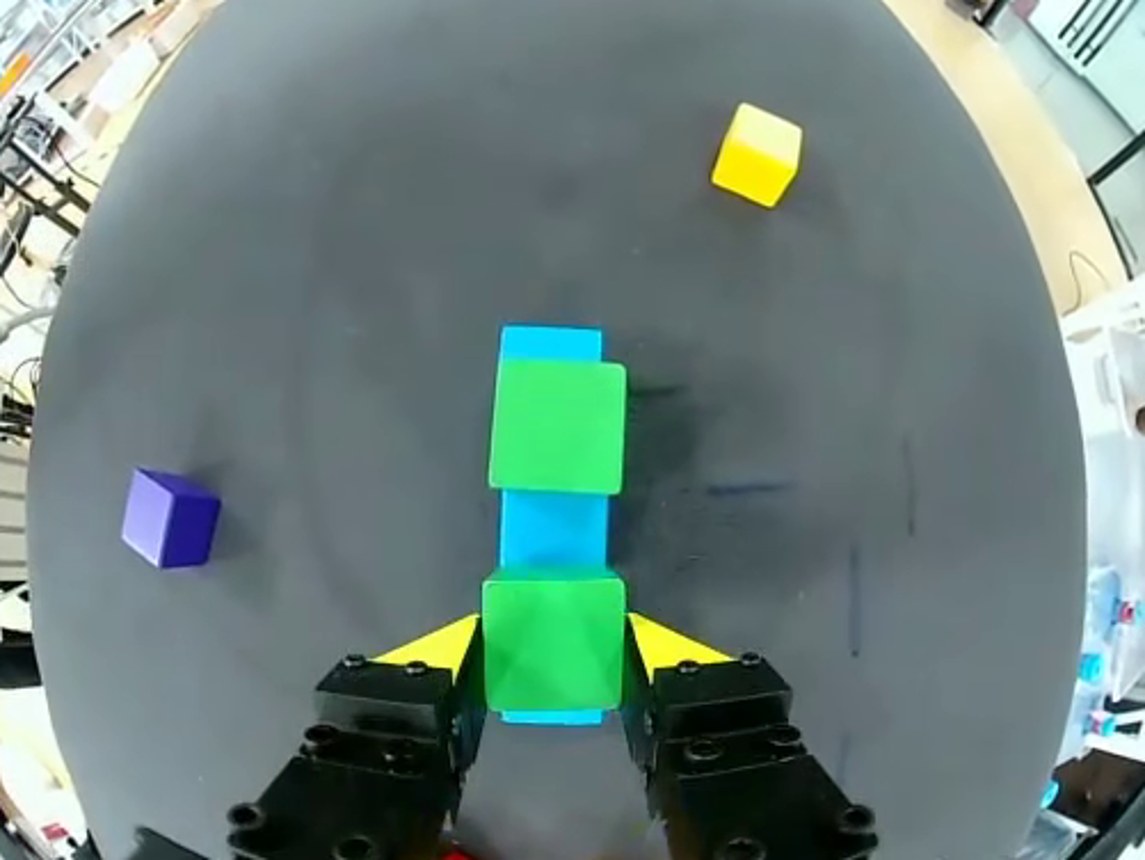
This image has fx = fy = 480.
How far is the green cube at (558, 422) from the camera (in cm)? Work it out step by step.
Actual size: about 2.9 cm
Opposite edges: (555, 489), (561, 361)
Apparent size = sqrt((561 - 555)^2 + (489 - 361)^2) = 128 px
Distance from the camera = focal length * actual size / apparent size = 480 * 2.9 / 128 = 10.9 cm
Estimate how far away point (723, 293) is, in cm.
17.5
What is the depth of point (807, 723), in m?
0.150
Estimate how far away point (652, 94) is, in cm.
19.4
